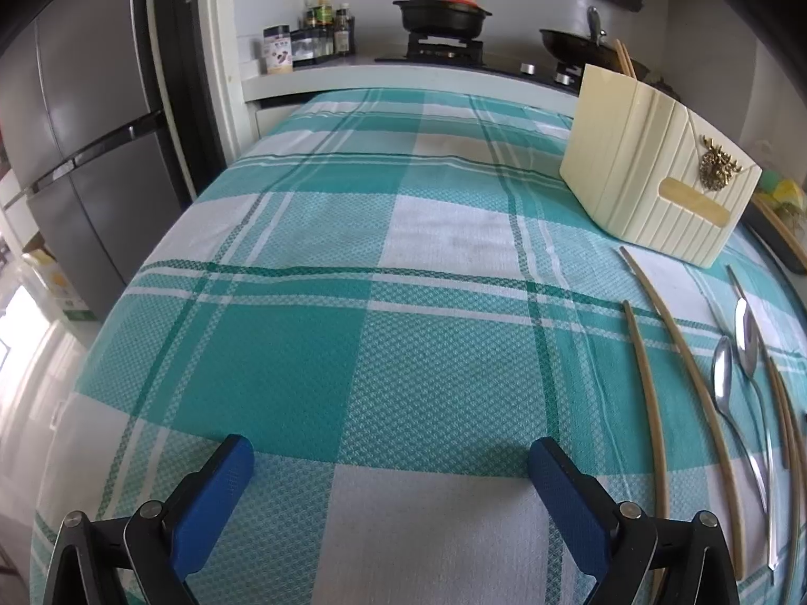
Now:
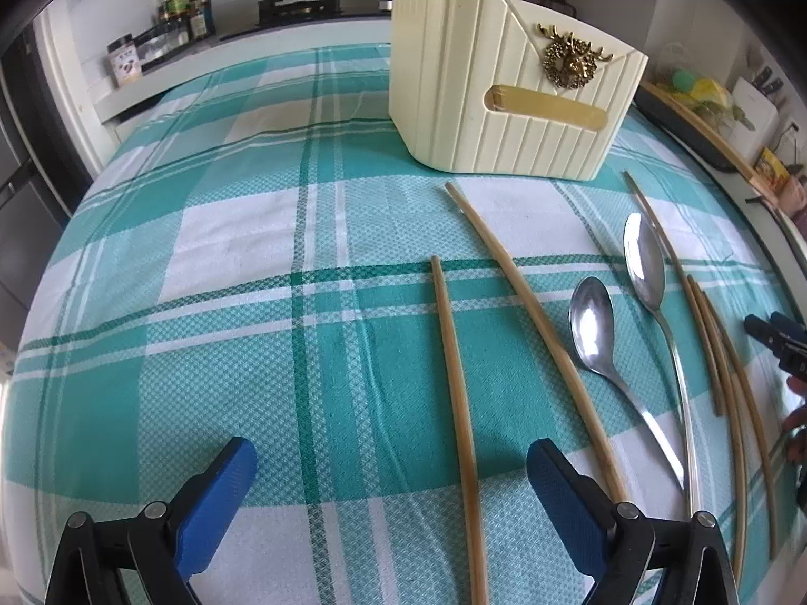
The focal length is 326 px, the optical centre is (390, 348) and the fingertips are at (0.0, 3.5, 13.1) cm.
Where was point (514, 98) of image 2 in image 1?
[676, 190]
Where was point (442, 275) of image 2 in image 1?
[633, 316]
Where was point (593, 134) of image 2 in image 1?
[718, 230]
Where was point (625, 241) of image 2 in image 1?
[736, 320]
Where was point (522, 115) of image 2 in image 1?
[678, 205]
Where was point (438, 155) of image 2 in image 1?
[614, 223]
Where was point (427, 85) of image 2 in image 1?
[621, 164]
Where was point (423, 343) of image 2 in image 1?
[626, 362]
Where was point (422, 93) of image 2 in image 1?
[614, 170]
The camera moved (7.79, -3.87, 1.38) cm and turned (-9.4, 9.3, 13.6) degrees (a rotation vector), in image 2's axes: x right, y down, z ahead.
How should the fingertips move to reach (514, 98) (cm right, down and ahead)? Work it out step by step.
Match in image 1: (676, 190)
Lens distortion: too large to triangulate
Depth by eye ≈ 13.6 cm
Right of the camera ≈ 7.2 cm
Down from the camera ≈ -14.4 cm
Offset = (right, down, depth) − fingertips = (7.2, -14.4, 13.6) − (0.0, 3.5, 13.1) = (7.2, -17.9, 0.5) cm
Would the fingertips close on that exact spot? no
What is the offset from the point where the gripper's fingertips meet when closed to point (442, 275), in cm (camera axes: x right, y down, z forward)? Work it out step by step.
Match in image 1: (633, 316)
Lens distortion: too large to triangulate
Depth by eye ≈ 14.5 cm
Right of the camera ≈ 2.4 cm
Down from the camera ≈ -3.4 cm
Offset = (right, down, depth) − fingertips = (2.4, -3.4, 14.5) − (0.0, 3.5, 13.1) = (2.4, -6.9, 1.4) cm
Would the fingertips close on that exact spot? no
